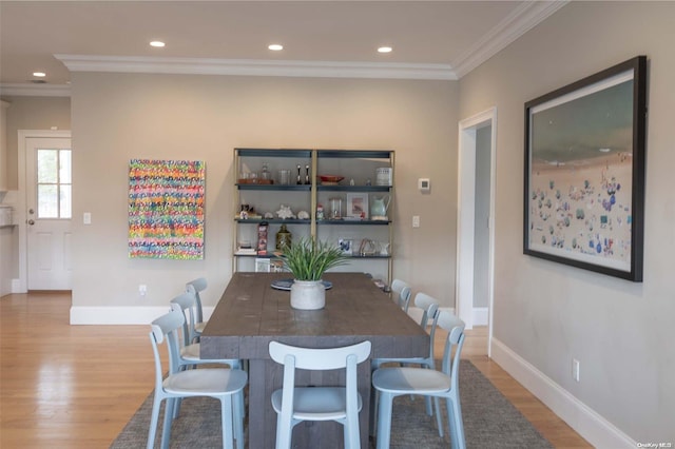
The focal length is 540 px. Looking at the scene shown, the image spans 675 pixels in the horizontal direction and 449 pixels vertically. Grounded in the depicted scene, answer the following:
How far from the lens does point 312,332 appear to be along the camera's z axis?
7.64 feet

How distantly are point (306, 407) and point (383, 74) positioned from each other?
411cm

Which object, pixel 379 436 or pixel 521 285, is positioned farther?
pixel 521 285

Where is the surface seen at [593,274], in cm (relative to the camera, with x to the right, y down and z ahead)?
(143, 28, 300)

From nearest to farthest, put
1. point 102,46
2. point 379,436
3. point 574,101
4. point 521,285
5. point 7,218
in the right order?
point 379,436
point 574,101
point 521,285
point 102,46
point 7,218

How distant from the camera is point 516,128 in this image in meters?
4.10

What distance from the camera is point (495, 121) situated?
14.8 ft

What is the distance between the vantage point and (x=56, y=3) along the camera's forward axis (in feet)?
12.7

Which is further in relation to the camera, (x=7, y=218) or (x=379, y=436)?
(x=7, y=218)

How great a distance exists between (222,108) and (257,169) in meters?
0.72

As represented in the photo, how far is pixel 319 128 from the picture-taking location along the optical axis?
5.59 m

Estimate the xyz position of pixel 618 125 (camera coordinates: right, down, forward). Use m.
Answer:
(1.43, -0.50, 2.74)

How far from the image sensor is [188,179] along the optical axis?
5.48m

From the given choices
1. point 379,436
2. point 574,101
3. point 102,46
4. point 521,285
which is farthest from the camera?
point 102,46

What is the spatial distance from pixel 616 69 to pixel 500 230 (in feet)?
6.14

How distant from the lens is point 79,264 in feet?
18.1

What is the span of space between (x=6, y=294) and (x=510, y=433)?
6.69 m

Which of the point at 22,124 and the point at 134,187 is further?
the point at 22,124

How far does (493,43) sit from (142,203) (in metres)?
3.66

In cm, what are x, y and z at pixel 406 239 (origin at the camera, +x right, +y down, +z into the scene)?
(73, 16, 571)

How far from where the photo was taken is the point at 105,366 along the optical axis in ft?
13.9

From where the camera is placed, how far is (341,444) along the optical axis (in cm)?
254

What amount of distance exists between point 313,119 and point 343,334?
3652mm
